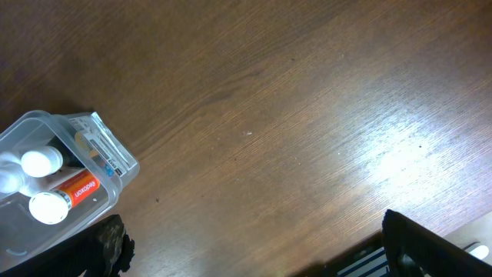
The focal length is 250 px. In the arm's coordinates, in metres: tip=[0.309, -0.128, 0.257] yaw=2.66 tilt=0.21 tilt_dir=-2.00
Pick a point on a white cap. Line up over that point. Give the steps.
White cap: at (41, 161)
Spot straight below the gripper: (246, 121)
Offset right in the image ≈ -0.208 m
Offset up in the image ≈ -0.025 m
Image right, in the arm's axes = (cos(yaw), sin(yaw)) = (cos(2.66), sin(2.66)) = (-0.886, 0.463)
Image up, in the arm's axes = (-sin(yaw), cos(yaw)) = (-0.463, -0.886)
Move = offset right × image right + offset up × image up = -0.208 × (-0.886, 0.463) + (-0.025) × (-0.463, -0.886) = (0.196, -0.074) m
Target = tip + move = (0.309, -0.128) + (0.196, -0.074) = (0.505, -0.202) m
Distance to move = √(0.196² + (-0.074)²) = 0.210 m
Already lined up (within 0.02 m)? 0.210 ≥ 0.02, so no
